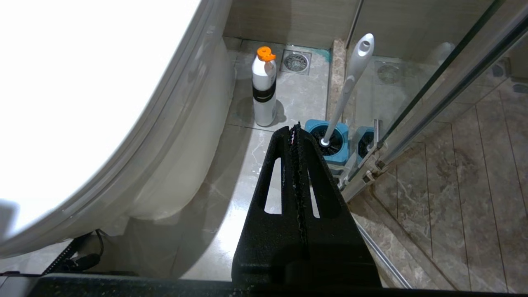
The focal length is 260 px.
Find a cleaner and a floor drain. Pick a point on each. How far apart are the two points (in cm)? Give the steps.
Cleaner: pixel (265, 66), depth: about 58.2 cm
Floor drain: pixel (295, 59), depth: about 90.7 cm
Difference across the image: about 16.8 cm
Depth difference = 90.7 - 58.2 = 32.5 cm
Total distance = sqrt(difference across the image^2 + depth difference^2) = sqrt(16.8^2 + 32.5^2) = 36.6 cm
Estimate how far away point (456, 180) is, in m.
0.704
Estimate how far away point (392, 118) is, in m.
0.355
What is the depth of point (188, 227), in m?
0.683
